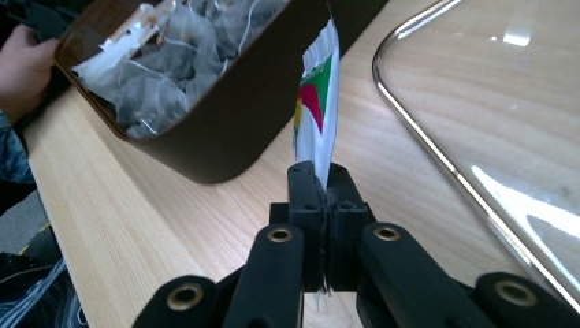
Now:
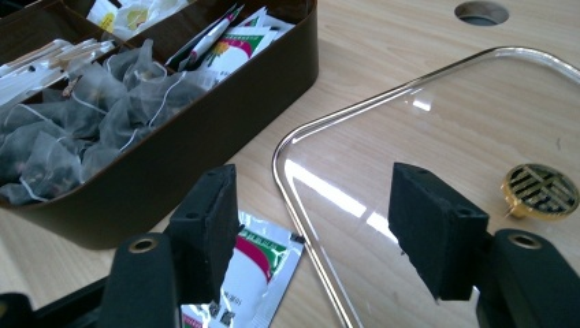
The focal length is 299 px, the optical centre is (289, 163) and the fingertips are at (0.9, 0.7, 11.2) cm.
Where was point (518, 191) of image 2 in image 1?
out of view
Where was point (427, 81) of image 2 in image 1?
out of view
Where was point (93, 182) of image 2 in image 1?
[200, 105]
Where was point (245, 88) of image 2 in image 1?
out of view
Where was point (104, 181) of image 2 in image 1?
[209, 103]
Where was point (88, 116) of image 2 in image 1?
[182, 55]
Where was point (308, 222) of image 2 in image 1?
[428, 125]
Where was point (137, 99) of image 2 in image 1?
[222, 28]
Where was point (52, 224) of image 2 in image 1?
[169, 159]
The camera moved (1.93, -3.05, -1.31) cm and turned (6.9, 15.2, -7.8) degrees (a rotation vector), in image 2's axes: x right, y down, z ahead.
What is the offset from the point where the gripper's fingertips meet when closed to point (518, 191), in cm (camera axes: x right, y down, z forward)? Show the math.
Match in image 1: out of view, so can't triangulate
Estimated depth ≈ 16.0 cm
Right of the camera = (x - centre x) * depth / focal length = (518 - 289) * 16.0 / 299 = 12.3 cm
Down from the camera = (y - centre y) * depth / focal length = (191 - 163) * 16.0 / 299 = 1.5 cm
From the fingertips = (right, down, depth) - fingertips = (12.3, 1.5, 16.0) - (0.9, 0.7, 11.2) = (11.4, 0.8, 4.8) cm
Between the fingers? no
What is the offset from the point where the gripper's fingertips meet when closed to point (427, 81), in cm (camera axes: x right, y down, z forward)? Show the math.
Match in image 1: out of view, so can't triangulate
Estimated depth ≈ 25.3 cm
Right of the camera ≈ 11.8 cm
Down from the camera ≈ -7.1 cm
From the fingertips = (right, down, depth) - fingertips = (11.8, -7.1, 25.3) - (0.9, 0.7, 11.2) = (10.9, -7.8, 14.1) cm
Between the fingers? no
